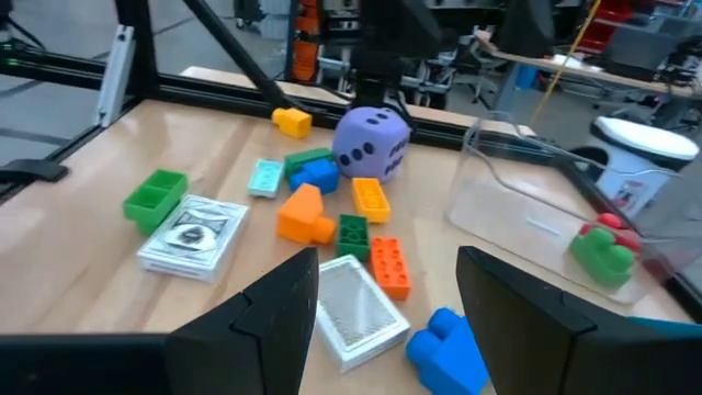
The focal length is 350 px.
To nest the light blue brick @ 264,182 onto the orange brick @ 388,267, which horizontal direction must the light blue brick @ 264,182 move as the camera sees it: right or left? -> Right.
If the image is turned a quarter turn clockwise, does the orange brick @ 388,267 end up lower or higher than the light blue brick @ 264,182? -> Lower.
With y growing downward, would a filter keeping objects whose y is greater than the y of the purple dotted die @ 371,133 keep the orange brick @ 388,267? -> Yes.
